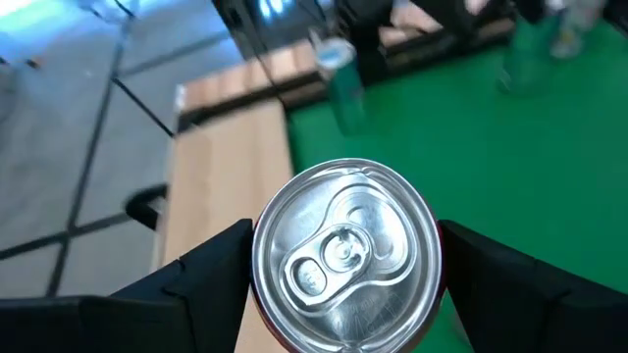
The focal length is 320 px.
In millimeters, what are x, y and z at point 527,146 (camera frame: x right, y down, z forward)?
(280, -44, 419)

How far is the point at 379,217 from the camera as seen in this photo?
0.097 metres

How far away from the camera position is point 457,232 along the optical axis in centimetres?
9.4

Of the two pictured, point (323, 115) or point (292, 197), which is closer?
point (292, 197)

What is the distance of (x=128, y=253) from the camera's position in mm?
1478

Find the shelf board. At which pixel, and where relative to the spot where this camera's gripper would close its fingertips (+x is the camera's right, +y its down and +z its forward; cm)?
(221, 168), offset (-15.7, -3.7, 37.8)

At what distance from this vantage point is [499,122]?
1.476 feet

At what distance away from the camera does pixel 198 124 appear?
1.876 feet

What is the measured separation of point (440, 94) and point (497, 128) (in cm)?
10.6

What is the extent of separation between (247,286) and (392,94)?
19.37 inches

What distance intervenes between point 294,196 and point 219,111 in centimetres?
52.8

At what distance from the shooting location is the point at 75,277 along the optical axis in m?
1.475

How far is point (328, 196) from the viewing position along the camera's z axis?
3.90 inches

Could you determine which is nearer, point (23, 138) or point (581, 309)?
point (581, 309)

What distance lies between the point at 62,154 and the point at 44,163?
127 mm

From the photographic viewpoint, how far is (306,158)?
0.511 metres

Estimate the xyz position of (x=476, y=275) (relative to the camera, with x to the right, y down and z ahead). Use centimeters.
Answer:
(4.2, 2.5, 8.3)

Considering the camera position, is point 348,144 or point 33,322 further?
point 348,144
